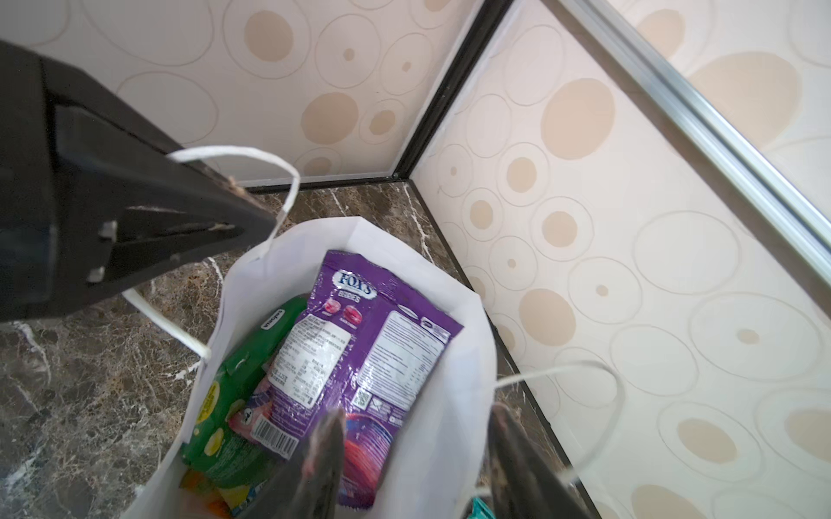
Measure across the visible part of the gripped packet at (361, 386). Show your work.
Actual span ≈ 11.4 cm
Opposite edges: (285, 342), (407, 412)
Span in the image = √((407 − 285)² + (412 − 342)²) = 141 px
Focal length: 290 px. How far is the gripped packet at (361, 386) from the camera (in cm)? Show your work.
Depth = focal length × actual span / span in the image = 290 × 11.4 / 141 = 23.4 cm
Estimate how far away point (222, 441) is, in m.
0.21
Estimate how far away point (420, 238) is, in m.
0.62
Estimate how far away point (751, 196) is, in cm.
29.9
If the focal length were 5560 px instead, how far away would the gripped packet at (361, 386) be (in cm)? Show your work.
Depth = focal length × actual span / span in the image = 5560 × 11.4 / 141 = 449.5 cm
